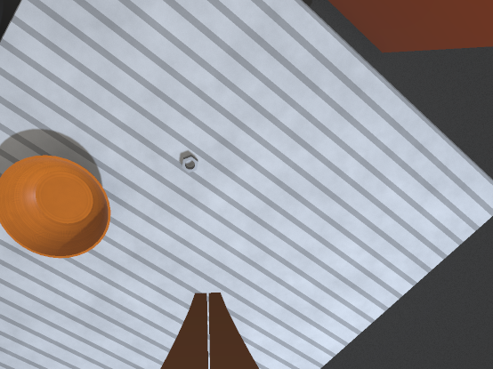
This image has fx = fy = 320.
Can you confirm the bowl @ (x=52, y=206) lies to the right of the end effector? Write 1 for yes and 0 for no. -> 0
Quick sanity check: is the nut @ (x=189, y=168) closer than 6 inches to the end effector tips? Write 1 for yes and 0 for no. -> 0
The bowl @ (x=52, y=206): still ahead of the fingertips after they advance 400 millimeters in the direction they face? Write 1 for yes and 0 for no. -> 0
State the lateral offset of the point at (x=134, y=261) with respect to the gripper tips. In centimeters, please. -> Best guess: 10.4 centimeters left.
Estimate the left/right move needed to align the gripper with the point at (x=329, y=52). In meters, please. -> My estimate is 0.149 meters right.
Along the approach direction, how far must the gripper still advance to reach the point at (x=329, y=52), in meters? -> Something like 0.287 meters.
